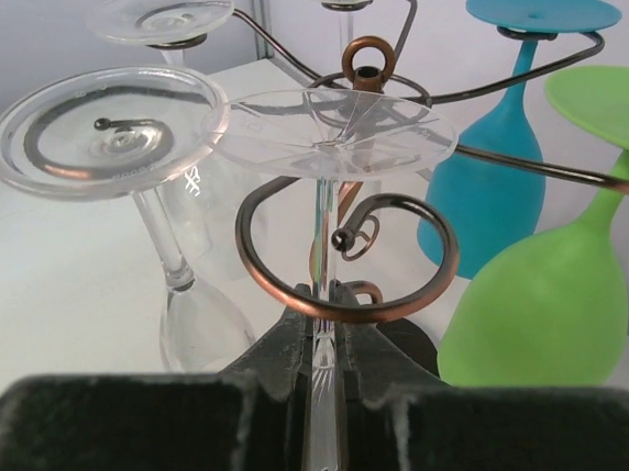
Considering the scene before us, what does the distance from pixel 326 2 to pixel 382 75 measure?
10.1 cm

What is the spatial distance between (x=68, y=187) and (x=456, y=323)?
190 mm

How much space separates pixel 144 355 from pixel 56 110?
36.3cm

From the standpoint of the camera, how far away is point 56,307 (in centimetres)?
49.7

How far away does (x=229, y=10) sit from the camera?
21.7 cm

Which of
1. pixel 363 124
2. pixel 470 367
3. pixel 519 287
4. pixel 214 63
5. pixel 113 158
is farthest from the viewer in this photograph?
pixel 214 63

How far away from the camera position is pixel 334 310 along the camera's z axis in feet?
0.317

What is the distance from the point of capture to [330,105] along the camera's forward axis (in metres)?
0.172

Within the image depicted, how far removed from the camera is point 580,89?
0.154 m

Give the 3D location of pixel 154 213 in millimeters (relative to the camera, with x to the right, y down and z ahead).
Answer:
(-59, -8, 160)

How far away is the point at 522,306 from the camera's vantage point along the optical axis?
188 millimetres

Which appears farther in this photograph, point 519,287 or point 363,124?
point 519,287

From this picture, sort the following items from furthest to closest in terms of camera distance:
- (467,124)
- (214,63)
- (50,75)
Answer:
1. (214,63)
2. (50,75)
3. (467,124)

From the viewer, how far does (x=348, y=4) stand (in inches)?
9.94

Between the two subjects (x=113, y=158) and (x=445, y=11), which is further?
(x=445, y=11)

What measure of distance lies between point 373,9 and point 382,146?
587 mm

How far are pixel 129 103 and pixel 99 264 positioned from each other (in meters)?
0.450

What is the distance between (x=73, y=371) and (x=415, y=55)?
584mm

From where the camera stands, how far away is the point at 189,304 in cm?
20.1

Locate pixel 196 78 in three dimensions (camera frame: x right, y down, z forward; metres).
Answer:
(-0.042, -0.055, 0.154)

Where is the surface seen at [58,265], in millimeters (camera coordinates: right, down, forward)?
(-317, 37, 541)

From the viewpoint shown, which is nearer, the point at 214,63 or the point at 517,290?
the point at 517,290

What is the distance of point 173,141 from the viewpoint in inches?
5.26
